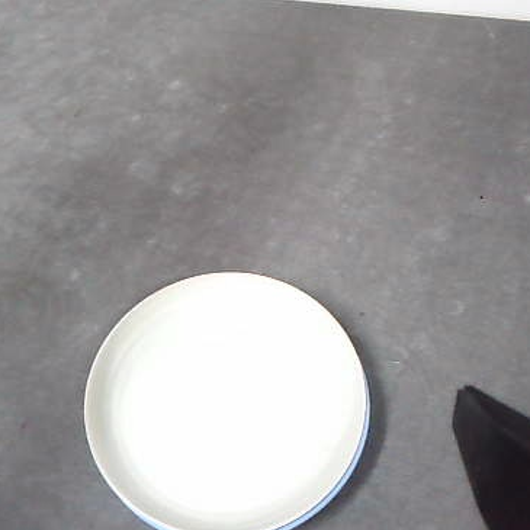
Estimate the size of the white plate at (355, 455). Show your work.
True size ~ 20.3 cm
Edges: (128, 508), (327, 309)
Apparent size = sqrt((327 - 128)**2 + (508 - 309)**2) = 281 px
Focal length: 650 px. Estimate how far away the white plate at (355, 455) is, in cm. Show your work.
Distance = focal length * true size / apparent size = 650 * 20.3 / 281 = 47.0 cm
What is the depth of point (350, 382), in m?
0.472
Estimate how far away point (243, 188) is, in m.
0.641
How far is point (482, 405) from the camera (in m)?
0.111
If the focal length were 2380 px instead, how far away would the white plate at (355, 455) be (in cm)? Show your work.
Distance = focal length * true size / apparent size = 2380 * 20.3 / 281 = 171.9 cm
